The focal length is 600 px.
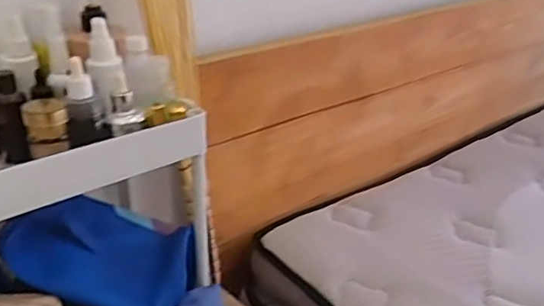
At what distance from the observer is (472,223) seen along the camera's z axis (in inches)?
38.98

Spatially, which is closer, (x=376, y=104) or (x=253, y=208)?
(x=253, y=208)

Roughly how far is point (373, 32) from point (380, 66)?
0.072 m

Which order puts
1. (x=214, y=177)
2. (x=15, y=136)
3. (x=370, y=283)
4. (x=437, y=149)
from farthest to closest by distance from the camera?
(x=437, y=149), (x=214, y=177), (x=370, y=283), (x=15, y=136)

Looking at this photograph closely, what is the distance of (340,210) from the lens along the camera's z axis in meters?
1.013

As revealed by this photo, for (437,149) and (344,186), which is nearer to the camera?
(344,186)

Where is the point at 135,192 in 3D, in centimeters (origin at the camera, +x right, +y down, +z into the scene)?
(-20.3, 6.0, 88.9)

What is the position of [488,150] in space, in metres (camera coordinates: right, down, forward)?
(0.460, -0.003, 1.272)

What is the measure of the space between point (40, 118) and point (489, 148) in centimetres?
96.8

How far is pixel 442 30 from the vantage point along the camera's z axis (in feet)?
3.740

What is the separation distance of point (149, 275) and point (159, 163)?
129 mm

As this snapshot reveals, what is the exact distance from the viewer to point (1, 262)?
0.648 m

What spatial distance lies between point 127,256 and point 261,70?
329mm

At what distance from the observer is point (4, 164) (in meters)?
0.624

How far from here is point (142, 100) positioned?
2.282 feet

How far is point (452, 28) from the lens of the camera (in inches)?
45.11

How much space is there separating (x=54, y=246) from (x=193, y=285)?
17.7 centimetres

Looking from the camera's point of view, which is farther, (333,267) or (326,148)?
(326,148)

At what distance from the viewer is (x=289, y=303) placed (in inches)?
33.78

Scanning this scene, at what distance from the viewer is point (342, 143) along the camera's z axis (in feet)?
3.427

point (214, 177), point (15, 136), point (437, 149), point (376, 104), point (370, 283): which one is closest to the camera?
point (15, 136)

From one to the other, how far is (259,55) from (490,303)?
471 mm

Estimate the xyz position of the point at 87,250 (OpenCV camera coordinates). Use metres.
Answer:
(-0.210, 0.112, 0.677)
